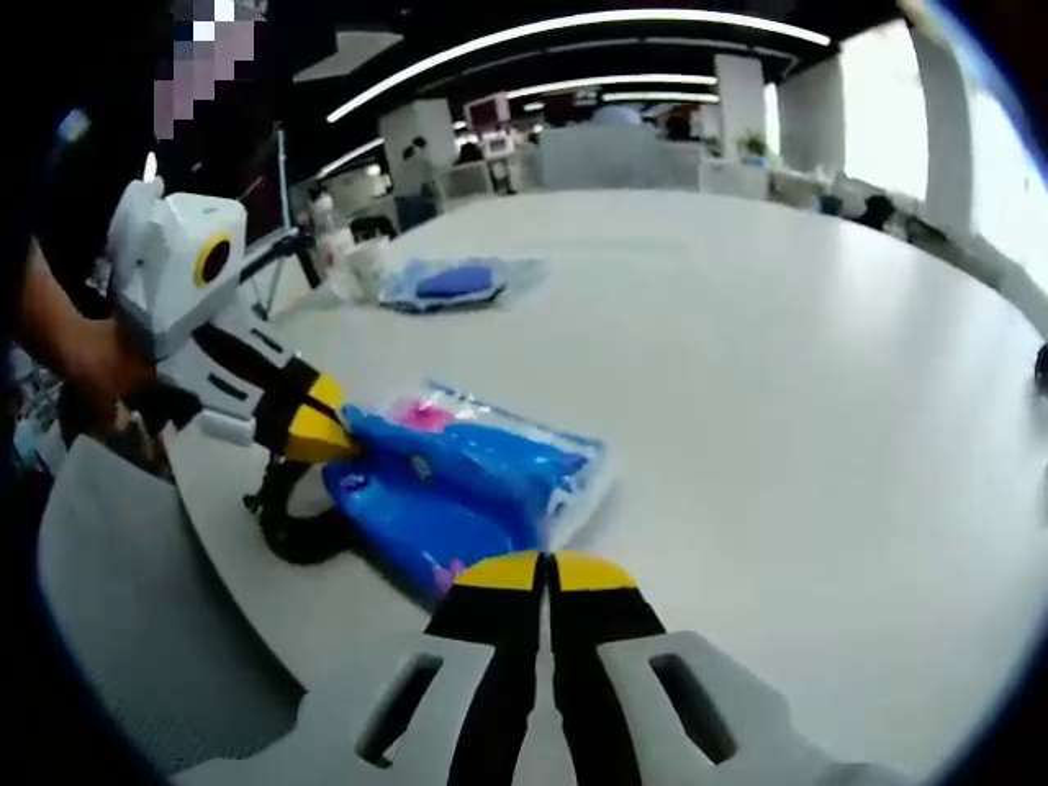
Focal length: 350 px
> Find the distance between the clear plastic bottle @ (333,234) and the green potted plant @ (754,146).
352.6 centimetres
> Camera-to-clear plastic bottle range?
42.7 centimetres
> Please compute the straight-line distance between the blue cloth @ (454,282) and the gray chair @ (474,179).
269.4 centimetres
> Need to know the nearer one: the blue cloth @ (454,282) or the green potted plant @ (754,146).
the blue cloth
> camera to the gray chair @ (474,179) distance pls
245.7 centimetres
